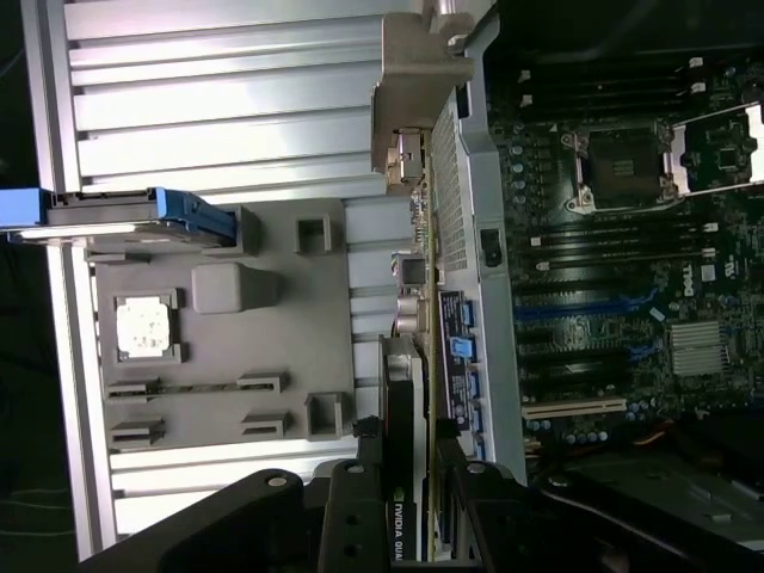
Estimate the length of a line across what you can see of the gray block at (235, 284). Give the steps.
Real size ≈ 2.8 cm
Edges: (235, 263), (235, 312)
Size in the image = 312 − 263 = 49 px
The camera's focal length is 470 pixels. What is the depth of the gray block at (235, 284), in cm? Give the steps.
Distance = focal length × real size / size in the image = 470 × 2.8 / 49 = 26.9 cm
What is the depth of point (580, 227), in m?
0.397
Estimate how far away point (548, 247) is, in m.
0.396
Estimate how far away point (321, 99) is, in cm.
41.3
